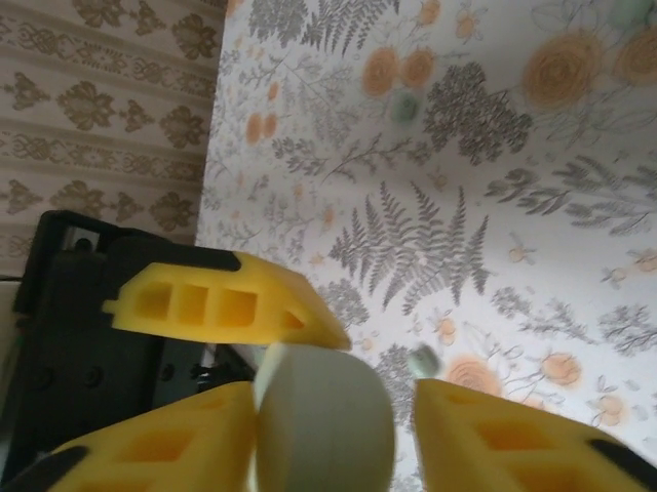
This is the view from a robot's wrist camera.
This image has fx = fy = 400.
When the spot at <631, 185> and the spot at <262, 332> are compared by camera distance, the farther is the spot at <631, 185>.
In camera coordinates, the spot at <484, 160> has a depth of 253 mm.
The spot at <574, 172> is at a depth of 211 mm.
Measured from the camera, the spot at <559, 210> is 216 mm away.
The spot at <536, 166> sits 227 mm from the camera.
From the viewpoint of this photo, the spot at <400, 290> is 303 mm away.
